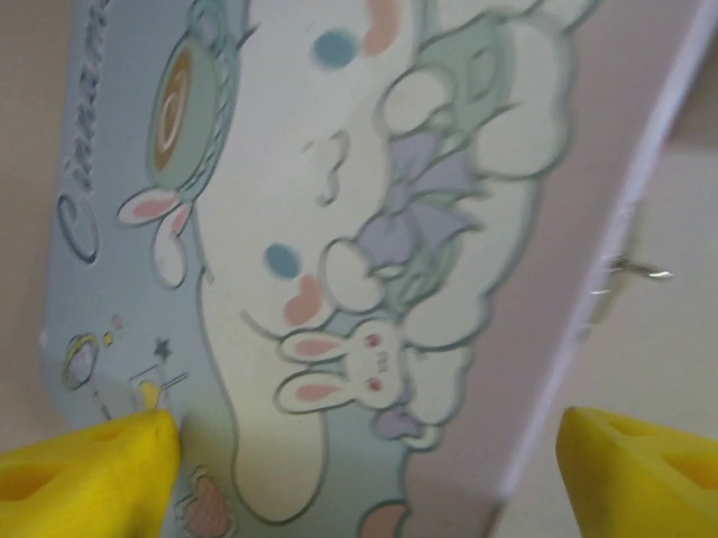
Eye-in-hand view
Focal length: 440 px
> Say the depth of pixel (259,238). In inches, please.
3.2
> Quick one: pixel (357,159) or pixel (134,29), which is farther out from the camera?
pixel (134,29)
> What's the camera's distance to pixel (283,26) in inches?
2.8
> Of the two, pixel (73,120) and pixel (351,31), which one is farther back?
pixel (73,120)
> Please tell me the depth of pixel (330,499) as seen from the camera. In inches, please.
2.9
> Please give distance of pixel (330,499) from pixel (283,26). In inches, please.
3.1
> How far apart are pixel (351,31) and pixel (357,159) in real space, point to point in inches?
0.7
